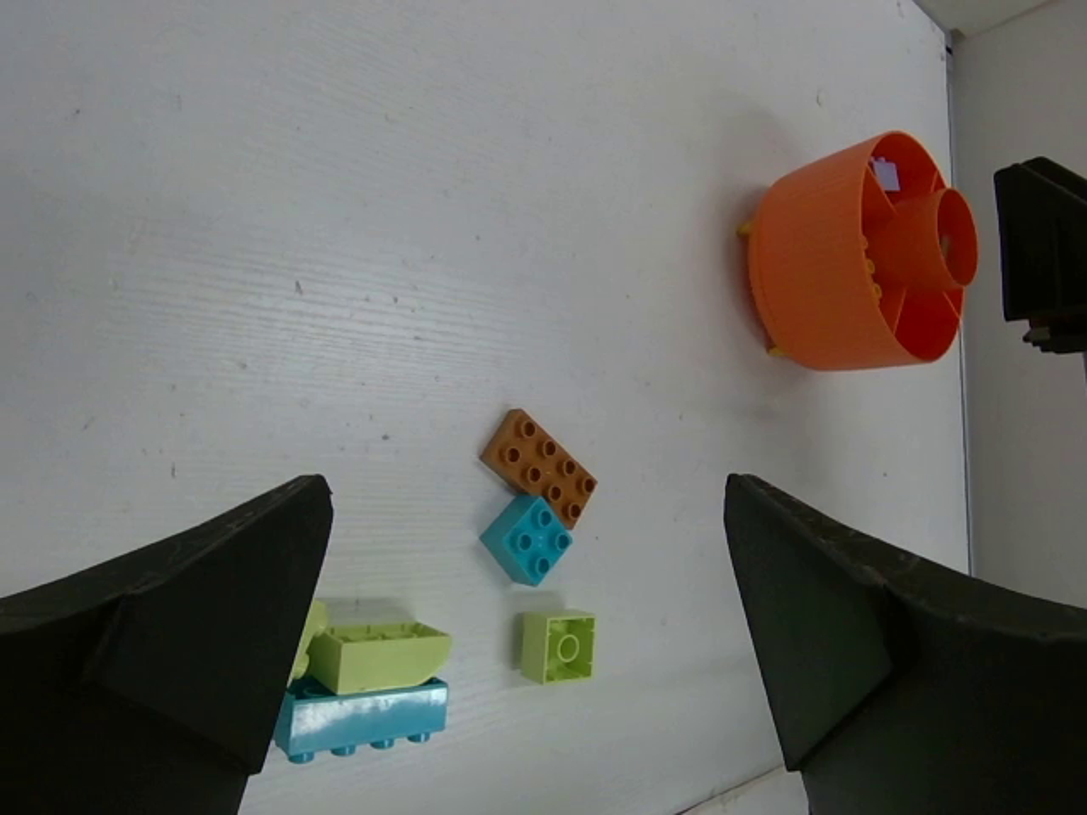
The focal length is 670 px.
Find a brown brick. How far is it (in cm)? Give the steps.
Pixel: (539, 466)
Edges: (496, 430), (584, 510)
Size in the image = √((584 - 496)² + (510 - 430)²) = 119 px
True size ≈ 6.3 cm
Distance = focal length × true size / size in the image = 670 × 6.3 / 119 = 35.5 cm
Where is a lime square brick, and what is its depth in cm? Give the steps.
Pixel: (559, 646)
Edges: (520, 647), (595, 647)
Size in the image = 595 - 520 = 75 px
True size ≈ 3.8 cm
Distance = focal length × true size / size in the image = 670 × 3.8 / 75 = 33.9 cm
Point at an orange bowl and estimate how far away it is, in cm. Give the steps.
Pixel: (824, 272)
Edges: (747, 267), (978, 238)
Size in the image = √((978 - 747)² + (267 - 238)²) = 233 px
True size ≈ 14.8 cm
Distance = focal length × true size / size in the image = 670 × 14.8 / 233 = 42.6 cm
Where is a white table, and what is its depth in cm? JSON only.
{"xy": [340, 204], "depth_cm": 28.8}
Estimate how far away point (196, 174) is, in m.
0.254
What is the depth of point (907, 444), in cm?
60.1
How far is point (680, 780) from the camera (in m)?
0.397
